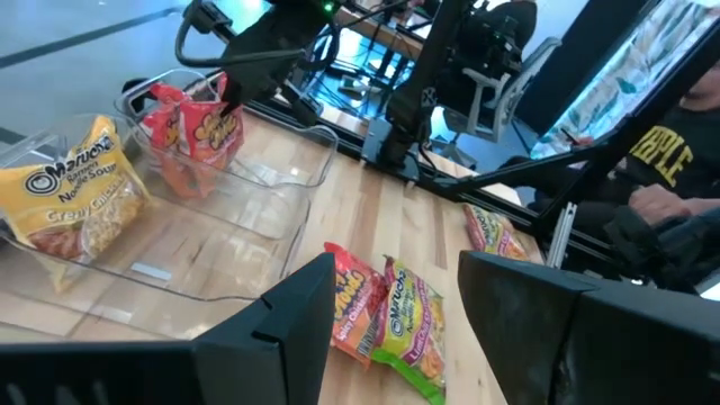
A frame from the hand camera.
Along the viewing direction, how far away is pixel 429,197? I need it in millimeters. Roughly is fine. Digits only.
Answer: 760
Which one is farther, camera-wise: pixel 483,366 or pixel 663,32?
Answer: pixel 663,32
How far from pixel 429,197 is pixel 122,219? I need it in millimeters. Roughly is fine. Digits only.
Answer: 546
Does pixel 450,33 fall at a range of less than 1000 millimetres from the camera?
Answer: yep
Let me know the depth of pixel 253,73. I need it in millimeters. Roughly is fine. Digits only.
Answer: 381
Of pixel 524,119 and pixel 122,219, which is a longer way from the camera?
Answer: pixel 524,119
